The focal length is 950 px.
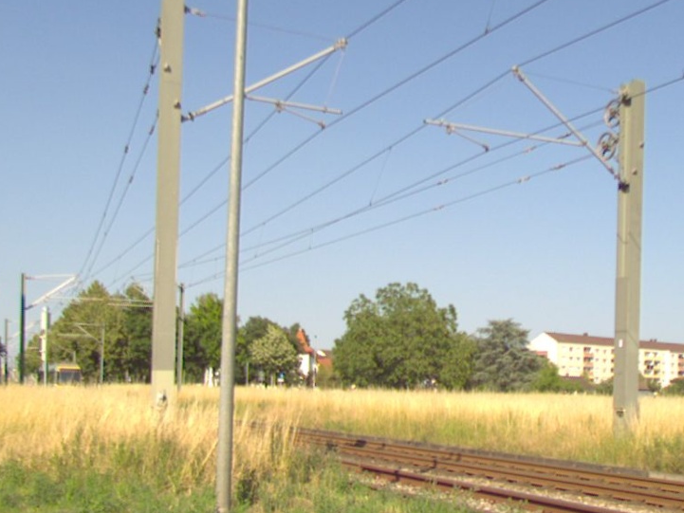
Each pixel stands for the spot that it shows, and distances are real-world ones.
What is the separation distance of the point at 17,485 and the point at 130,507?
260 cm

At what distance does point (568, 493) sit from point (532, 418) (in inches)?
283

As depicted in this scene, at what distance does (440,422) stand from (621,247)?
6.75 m

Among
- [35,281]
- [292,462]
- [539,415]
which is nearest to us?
[292,462]

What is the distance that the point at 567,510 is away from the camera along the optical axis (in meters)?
11.0

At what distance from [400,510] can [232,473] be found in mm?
2828

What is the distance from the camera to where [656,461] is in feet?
51.1

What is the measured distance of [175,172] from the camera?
14.8 metres

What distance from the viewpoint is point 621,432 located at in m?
17.5

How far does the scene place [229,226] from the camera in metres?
9.29

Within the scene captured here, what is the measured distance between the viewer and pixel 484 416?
2209 cm

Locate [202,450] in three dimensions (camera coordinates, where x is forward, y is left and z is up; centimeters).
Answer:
(1134, 168, -229)

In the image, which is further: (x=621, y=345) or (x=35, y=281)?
(x=35, y=281)

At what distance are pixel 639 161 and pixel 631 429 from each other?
16.8 ft

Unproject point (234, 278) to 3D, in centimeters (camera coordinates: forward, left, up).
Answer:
(928, 103, -21)

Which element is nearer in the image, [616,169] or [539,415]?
[616,169]

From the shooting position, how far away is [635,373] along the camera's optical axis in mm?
18020

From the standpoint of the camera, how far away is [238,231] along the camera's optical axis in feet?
30.4

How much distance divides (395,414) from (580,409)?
5.69 metres

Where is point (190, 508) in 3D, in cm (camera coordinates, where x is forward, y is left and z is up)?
(934, 152, -246)

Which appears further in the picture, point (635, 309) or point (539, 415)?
point (539, 415)

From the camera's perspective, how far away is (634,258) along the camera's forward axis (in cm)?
1827

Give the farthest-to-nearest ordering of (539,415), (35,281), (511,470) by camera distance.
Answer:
(35,281)
(539,415)
(511,470)
